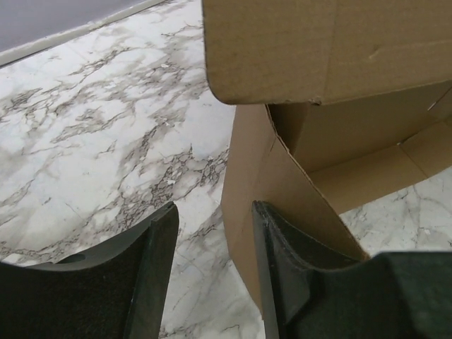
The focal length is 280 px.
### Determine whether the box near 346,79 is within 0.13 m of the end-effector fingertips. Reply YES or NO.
YES

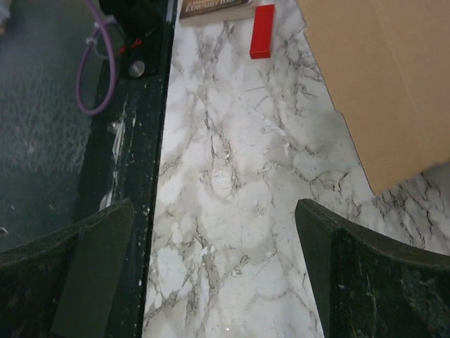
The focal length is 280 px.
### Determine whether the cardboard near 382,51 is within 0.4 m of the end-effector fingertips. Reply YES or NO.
YES

